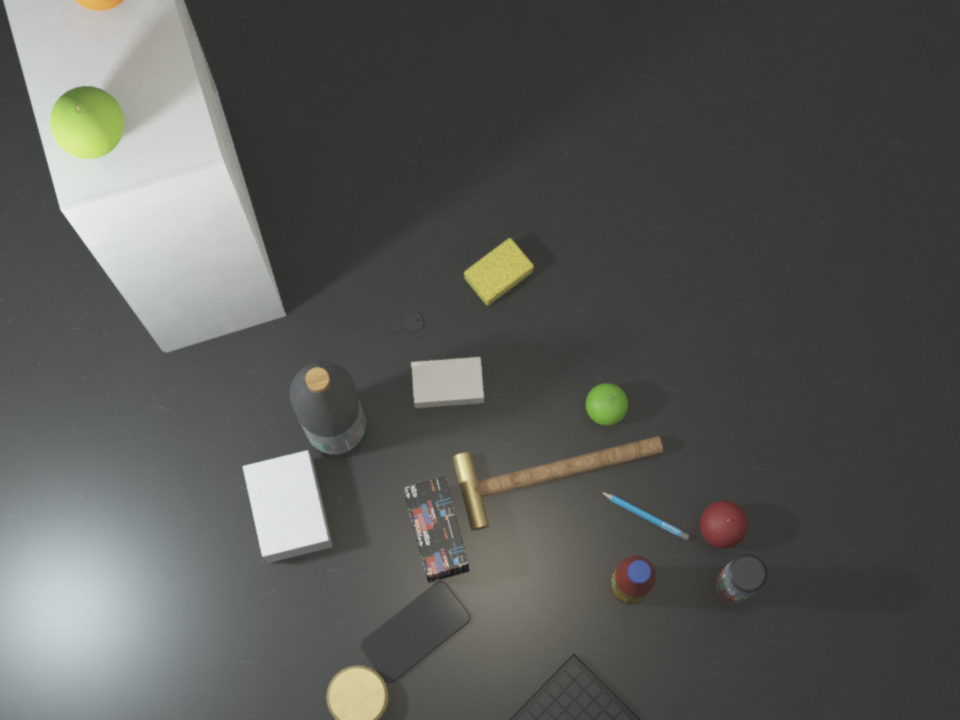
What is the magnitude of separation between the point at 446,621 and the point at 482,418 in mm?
302

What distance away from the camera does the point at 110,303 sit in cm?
246.2

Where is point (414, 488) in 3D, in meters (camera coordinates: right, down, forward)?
(-0.092, 0.181, 2.312)

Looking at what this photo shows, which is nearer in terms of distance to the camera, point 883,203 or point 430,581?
point 430,581

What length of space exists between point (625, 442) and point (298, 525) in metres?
0.492

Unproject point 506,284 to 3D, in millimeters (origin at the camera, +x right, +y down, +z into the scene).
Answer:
(39, -112, 2436)

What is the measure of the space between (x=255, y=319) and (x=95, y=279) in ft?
0.847

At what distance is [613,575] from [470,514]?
223 millimetres

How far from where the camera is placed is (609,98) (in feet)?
8.357

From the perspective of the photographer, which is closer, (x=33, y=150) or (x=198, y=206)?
(x=198, y=206)

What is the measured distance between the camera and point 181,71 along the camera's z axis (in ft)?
6.196

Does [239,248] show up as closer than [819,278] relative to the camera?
Yes

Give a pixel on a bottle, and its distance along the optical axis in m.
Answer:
[329, 409], 2.157 m

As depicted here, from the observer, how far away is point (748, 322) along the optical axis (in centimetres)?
245.6

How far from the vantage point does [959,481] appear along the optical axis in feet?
7.857

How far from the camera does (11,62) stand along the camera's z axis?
8.404 ft

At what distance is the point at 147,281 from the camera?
2.138 m

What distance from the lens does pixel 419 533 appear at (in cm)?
229.6
